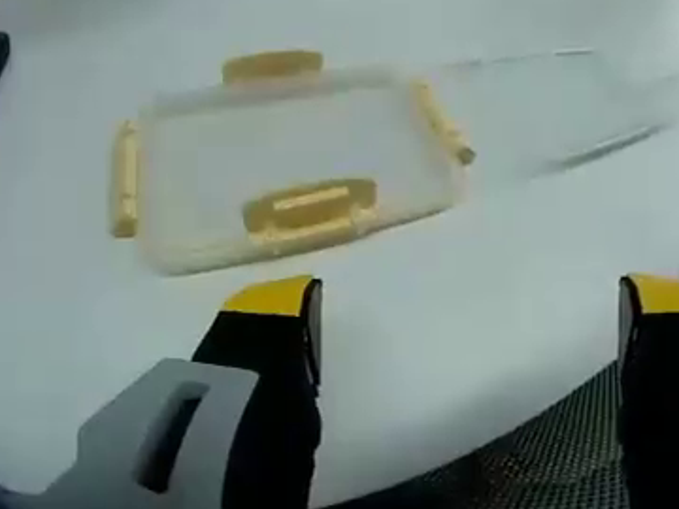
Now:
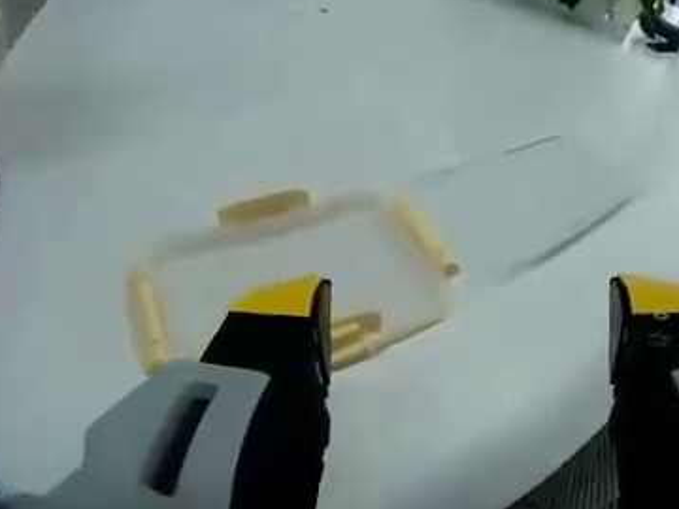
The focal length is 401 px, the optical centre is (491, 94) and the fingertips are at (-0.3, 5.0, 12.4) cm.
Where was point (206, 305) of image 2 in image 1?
[193, 164]
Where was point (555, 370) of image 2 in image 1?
[565, 308]
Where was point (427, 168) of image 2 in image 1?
[449, 56]
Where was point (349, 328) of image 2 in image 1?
[336, 193]
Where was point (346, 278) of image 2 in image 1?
[346, 150]
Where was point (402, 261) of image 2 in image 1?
[412, 139]
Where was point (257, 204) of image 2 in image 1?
[265, 61]
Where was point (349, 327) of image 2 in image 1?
[336, 191]
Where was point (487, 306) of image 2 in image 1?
[501, 201]
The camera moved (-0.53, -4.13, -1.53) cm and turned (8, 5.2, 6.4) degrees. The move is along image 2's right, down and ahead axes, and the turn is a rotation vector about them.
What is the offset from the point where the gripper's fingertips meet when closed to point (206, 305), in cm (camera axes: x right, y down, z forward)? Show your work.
Same point in image 1: (193, 164)
Lens distortion: too large to triangulate
Depth by eye ≈ 15.7 cm
Right of the camera ≈ -15.9 cm
Down from the camera ≈ 11.8 cm
Offset = (right, down, depth) - fingertips = (-15.9, 11.8, 15.7) - (-0.3, 5.0, 12.4) = (-15.6, 6.8, 3.3) cm
Would the fingertips close on that exact spot? no
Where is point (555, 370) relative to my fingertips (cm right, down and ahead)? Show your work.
Same point in image 1: (565, 308)
Lens distortion: too large to triangulate
Depth by eye ≈ 19.1 cm
Right of the camera ≈ 3.8 cm
Down from the camera ≈ 16.2 cm
Offset = (right, down, depth) - fingertips = (3.8, 16.2, 19.1) - (-0.3, 5.0, 12.4) = (4.1, 11.2, 6.7) cm
Would the fingertips close on that exact spot? no
